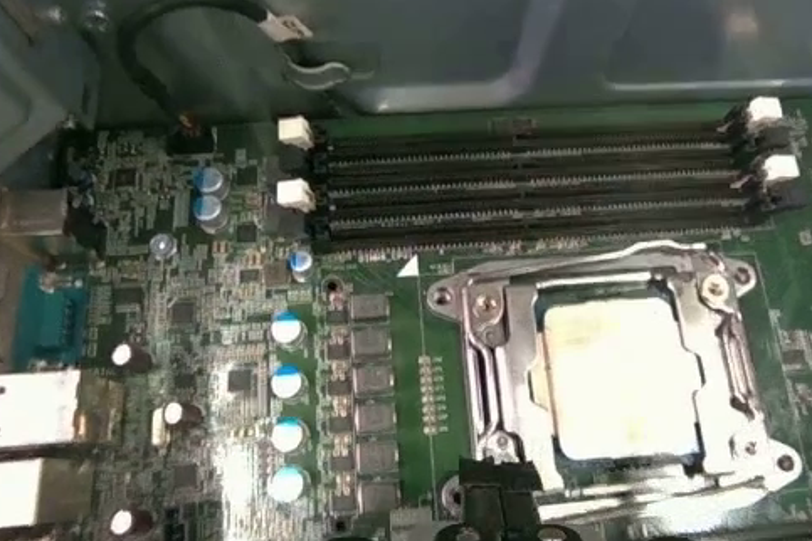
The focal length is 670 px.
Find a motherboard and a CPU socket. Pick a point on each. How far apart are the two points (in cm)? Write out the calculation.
Motherboard: at (715, 311), depth ≈ 20.1 cm
CPU socket: at (606, 358), depth ≈ 19.1 cm
Difference across the image ≈ 3.8 cm
Depth difference = 20.1 − 19.1 = 1.0 cm
Distance = √(difference across the image² + depth difference²) = √(3.8² + 1.0²) = 3.9 cm
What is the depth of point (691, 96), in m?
0.228
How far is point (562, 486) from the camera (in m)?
0.181
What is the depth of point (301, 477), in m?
0.176
